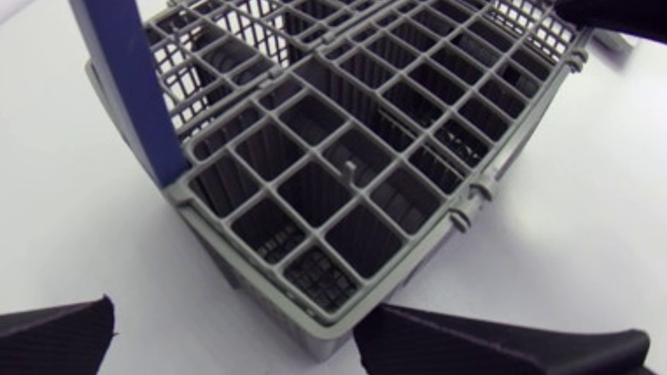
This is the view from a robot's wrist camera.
Is the point at (48,18) more than 16 centimetres from where the picture was taken?
Answer: Yes.
How far from the camera would you say the point at (391,311) is in cm? Reply in plain English.
Answer: The point at (391,311) is at a depth of 9.3 centimetres.
distance camera the point at (37,190)
(in cm) Reply in plain English.
Answer: The point at (37,190) has a depth from the camera of 24.1 centimetres.
